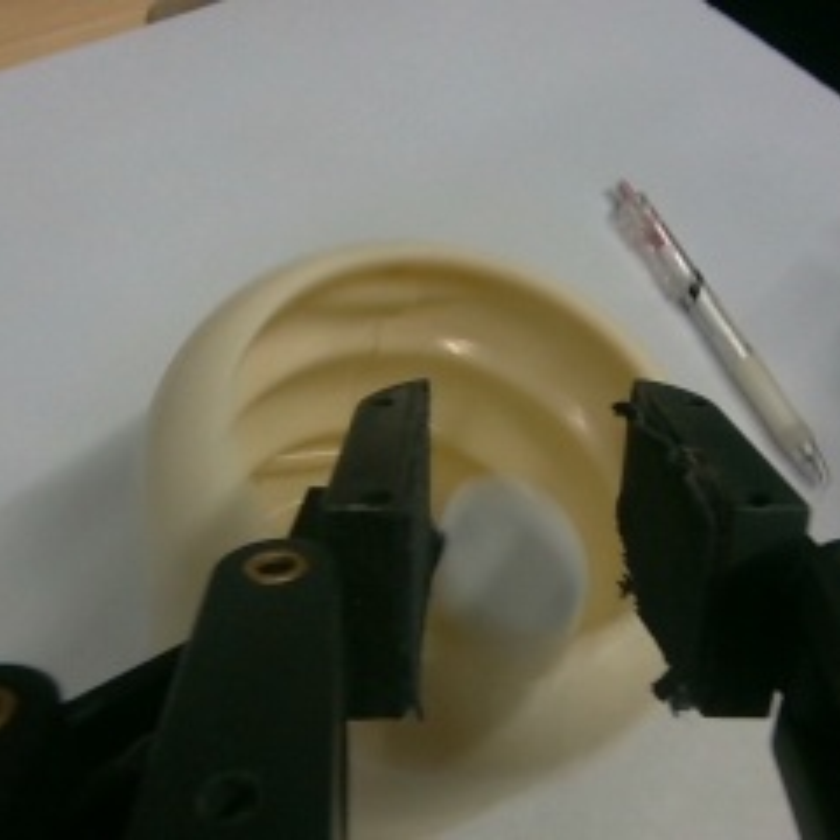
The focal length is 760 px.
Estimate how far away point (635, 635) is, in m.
0.098
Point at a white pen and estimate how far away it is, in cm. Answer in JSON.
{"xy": [677, 274], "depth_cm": 30.1}
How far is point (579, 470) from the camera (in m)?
0.166
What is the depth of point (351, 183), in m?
0.293
